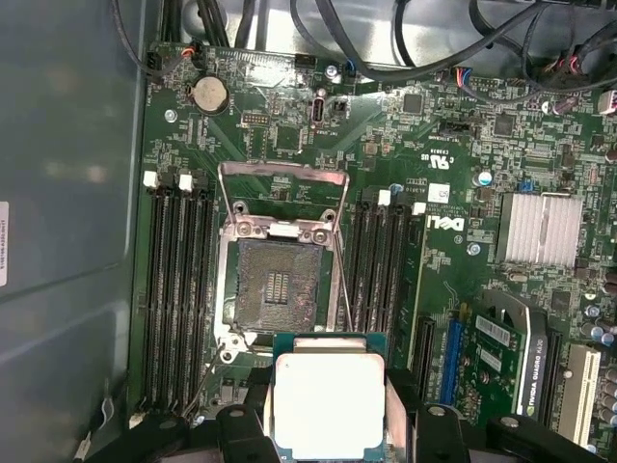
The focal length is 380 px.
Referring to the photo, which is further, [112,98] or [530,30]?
[530,30]

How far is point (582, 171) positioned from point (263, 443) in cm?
25.4

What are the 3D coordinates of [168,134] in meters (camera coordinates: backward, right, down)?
(-0.235, -0.087, -0.063)

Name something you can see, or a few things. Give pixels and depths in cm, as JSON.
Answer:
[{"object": "motherboard", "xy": [289, 135], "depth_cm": 23.6}, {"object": "cpu", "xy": [328, 405], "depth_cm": 14.3}]

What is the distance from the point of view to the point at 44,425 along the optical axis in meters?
0.171

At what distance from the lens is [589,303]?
0.246m

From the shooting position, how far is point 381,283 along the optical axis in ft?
0.790

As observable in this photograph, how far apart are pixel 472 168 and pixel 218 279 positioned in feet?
0.573

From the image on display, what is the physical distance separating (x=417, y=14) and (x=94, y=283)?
25.3 cm

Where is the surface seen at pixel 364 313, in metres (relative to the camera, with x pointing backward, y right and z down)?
(-0.243, 0.036, 0.049)

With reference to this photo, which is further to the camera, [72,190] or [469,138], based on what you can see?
[469,138]

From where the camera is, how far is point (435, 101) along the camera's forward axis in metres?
0.236

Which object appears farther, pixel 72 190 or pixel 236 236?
pixel 236 236

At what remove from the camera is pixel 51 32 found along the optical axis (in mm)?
146

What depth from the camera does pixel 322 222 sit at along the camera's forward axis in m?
0.224

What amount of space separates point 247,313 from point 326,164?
0.347 ft

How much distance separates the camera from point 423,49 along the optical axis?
246 mm

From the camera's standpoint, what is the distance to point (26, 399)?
157 mm
